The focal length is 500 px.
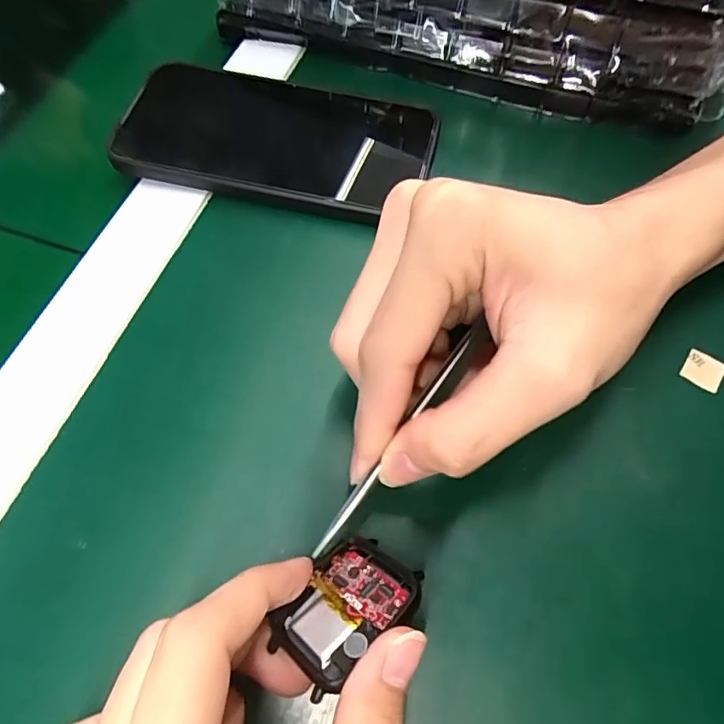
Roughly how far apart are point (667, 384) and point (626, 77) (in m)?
0.163

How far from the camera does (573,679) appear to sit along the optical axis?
168 millimetres

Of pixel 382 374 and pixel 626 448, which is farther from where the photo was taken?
pixel 626 448

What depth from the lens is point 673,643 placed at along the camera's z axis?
171 millimetres

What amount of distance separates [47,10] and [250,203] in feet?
3.300

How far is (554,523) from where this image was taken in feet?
0.628

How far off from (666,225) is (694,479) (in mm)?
96

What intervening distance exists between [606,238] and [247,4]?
26.0 cm

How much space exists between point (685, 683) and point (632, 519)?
0.052 metres

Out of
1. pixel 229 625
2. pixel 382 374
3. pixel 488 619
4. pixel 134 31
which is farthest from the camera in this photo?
pixel 134 31

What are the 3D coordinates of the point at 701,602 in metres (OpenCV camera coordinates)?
(0.118, 0.084, 0.176)

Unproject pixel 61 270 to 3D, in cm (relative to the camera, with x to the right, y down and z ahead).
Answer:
(-89.9, -27.2, 150.8)

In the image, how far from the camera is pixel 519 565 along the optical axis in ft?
0.615

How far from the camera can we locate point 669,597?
17.8 cm

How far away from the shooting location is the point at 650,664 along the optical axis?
0.553 ft

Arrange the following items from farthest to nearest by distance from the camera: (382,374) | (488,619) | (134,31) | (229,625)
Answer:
(134,31) > (488,619) > (382,374) > (229,625)

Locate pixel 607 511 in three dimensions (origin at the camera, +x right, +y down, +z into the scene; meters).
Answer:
(0.093, 0.056, 0.190)

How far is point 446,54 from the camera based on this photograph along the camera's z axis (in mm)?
278

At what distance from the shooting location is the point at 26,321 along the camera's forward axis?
149.9 cm

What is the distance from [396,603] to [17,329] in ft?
5.545

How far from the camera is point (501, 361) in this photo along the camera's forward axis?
0.499 feet

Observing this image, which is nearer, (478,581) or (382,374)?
(382,374)

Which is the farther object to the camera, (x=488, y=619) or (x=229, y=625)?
(x=488, y=619)
